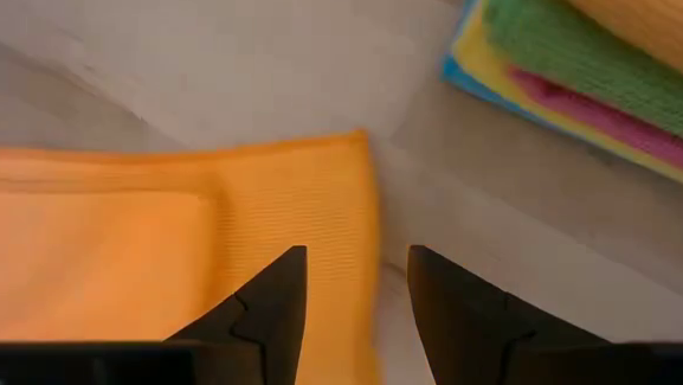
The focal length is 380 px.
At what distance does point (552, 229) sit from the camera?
0.540ft

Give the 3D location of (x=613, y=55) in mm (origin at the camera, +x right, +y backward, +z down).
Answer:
(74, -106, -37)

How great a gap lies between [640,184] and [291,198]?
147mm

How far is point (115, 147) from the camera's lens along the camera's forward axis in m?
0.192

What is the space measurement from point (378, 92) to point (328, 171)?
42mm

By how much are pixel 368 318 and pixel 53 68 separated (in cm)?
20.7

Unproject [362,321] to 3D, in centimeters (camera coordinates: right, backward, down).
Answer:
(0.9, -17.1, 5.7)

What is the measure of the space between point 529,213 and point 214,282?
14.5 cm

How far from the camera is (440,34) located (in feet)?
0.567

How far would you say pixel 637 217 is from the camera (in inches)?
6.32

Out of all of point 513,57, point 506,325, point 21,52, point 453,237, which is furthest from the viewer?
point 21,52

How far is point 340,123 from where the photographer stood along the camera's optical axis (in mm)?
177

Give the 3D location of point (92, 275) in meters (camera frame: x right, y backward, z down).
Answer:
(-0.128, -0.191, 0.042)

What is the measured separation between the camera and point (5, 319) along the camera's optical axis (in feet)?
0.646

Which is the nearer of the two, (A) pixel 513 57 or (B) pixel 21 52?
(A) pixel 513 57

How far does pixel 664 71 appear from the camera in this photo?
0.341 ft

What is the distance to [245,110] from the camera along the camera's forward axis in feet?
0.602

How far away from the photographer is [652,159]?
5.17 inches

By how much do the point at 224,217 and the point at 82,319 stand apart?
0.309 feet

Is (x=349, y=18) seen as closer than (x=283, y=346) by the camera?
No

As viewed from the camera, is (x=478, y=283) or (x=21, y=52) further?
(x=21, y=52)

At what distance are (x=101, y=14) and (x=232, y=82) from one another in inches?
3.29

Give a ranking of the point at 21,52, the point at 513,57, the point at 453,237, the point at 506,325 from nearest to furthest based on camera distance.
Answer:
the point at 506,325 < the point at 513,57 < the point at 453,237 < the point at 21,52
